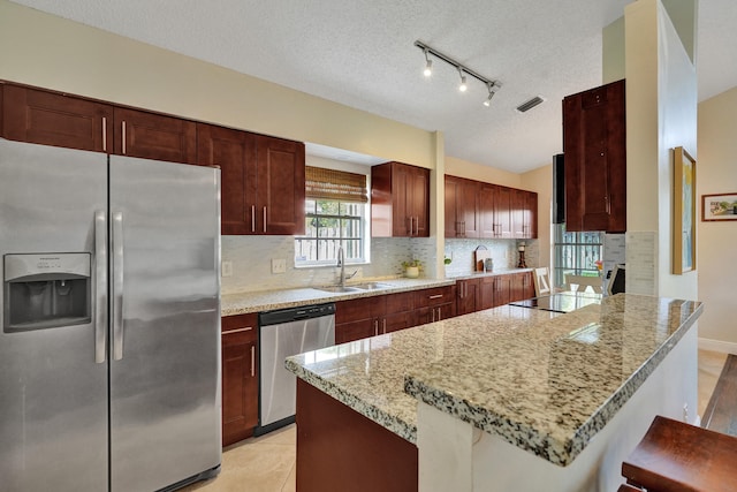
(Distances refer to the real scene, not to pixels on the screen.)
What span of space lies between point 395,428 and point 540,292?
5.63m

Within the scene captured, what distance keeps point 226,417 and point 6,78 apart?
2.25 meters

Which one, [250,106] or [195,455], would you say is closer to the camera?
[195,455]

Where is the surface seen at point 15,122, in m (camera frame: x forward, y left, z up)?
(1.82, 1.83, 0.64)

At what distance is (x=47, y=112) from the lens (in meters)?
1.91

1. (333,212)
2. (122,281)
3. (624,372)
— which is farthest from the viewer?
(333,212)

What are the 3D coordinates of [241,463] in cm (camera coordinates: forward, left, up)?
(218, 79, -135)

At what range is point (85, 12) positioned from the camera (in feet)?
6.45

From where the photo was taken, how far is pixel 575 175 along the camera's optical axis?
2.25 meters

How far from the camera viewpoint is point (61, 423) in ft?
5.16

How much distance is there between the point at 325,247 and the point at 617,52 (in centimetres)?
289

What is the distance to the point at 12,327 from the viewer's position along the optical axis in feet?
4.82

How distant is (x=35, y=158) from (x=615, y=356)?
2.16 metres

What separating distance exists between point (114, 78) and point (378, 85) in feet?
6.30

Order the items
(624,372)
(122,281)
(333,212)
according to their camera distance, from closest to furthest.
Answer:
(624,372)
(122,281)
(333,212)

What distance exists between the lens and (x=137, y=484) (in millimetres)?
1782

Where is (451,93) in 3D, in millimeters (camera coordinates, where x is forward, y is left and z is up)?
(3375, -804, 1464)

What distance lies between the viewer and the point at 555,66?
313 centimetres

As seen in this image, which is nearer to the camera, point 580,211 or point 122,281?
point 122,281

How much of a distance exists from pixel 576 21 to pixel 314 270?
2.93 meters

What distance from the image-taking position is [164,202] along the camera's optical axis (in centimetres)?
184

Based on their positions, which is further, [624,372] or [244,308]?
[244,308]

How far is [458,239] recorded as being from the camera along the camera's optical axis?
520 centimetres
